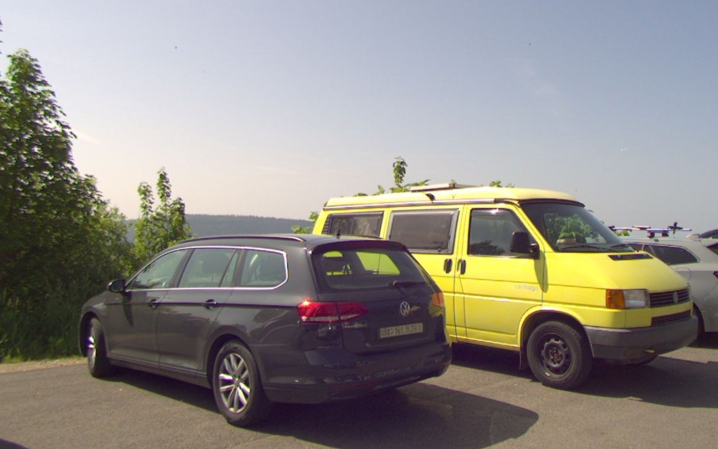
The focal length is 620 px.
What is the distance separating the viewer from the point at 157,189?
596 inches

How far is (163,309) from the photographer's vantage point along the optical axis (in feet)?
18.6

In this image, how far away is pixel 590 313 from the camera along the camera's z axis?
18.7 feet

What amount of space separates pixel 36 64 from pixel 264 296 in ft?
28.5

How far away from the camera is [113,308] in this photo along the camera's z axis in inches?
255

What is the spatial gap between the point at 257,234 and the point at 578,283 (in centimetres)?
301

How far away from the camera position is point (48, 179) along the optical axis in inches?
415

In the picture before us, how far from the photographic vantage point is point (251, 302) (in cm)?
476

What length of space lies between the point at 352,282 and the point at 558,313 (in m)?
2.68

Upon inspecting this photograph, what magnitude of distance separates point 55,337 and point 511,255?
257 inches

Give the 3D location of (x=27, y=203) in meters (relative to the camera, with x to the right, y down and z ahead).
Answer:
(-5.69, -0.34, 10.66)

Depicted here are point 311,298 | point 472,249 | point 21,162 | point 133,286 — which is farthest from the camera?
point 21,162

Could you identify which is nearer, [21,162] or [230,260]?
[230,260]

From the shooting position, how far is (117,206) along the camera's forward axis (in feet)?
45.8

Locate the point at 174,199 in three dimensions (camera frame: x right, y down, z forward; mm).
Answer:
(-4462, -568, 15012)

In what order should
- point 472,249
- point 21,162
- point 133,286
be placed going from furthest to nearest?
point 21,162, point 472,249, point 133,286

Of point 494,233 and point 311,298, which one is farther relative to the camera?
point 494,233

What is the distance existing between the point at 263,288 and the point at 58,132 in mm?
7704

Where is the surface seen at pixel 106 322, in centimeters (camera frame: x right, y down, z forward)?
(-267, 100, 657)

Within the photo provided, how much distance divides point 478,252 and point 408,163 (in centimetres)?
1180

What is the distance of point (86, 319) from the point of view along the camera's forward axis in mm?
7022

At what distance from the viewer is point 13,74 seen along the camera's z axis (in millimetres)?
10630

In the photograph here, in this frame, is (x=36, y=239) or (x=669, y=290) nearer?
(x=669, y=290)
